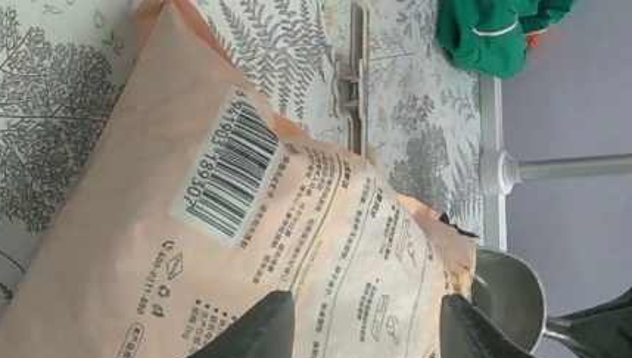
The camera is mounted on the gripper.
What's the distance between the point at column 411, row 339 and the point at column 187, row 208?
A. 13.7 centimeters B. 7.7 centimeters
A
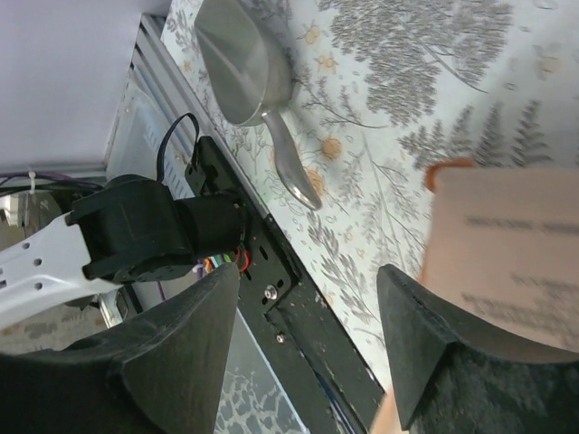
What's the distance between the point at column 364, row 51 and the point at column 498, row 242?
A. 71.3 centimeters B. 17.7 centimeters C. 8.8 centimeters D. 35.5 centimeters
B
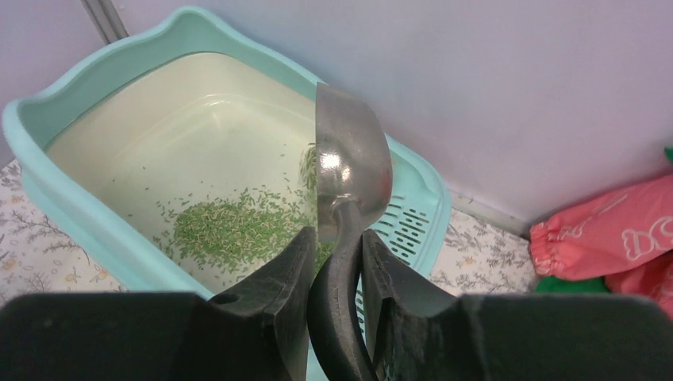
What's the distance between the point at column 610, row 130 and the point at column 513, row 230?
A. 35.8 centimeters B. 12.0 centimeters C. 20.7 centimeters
C
